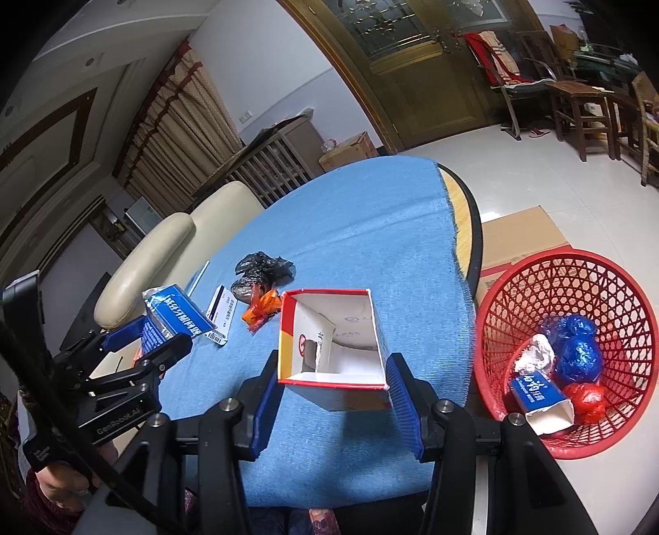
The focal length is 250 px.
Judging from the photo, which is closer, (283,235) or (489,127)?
(283,235)

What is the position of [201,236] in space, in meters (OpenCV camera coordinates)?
(-0.519, -0.205, 0.878)

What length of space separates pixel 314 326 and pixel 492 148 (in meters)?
2.138

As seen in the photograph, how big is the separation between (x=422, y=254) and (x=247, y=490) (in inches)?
12.89

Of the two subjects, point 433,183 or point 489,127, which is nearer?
point 433,183

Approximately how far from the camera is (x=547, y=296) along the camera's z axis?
0.786 ft

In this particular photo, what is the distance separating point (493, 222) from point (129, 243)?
490.1cm

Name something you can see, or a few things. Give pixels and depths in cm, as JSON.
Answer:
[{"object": "red basket", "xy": [531, 288], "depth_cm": 24.0}, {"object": "black bag", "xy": [264, 267], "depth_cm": 41.7}, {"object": "small white box", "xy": [220, 308], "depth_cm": 43.0}, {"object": "orange wrapper", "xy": [264, 308], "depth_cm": 36.3}, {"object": "blue-clothed table", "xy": [371, 230], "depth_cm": 37.5}]

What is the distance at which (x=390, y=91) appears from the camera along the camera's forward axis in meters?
1.836

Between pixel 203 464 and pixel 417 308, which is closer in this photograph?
pixel 203 464

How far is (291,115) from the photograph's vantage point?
220.0 centimetres

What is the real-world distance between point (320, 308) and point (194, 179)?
3805 mm

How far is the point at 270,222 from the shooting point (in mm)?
730

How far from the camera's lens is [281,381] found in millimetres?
99

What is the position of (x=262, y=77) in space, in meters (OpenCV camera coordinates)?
(-0.748, -2.213, 1.874)

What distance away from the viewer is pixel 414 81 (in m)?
1.684

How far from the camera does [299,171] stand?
2080mm

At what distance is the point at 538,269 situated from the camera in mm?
226
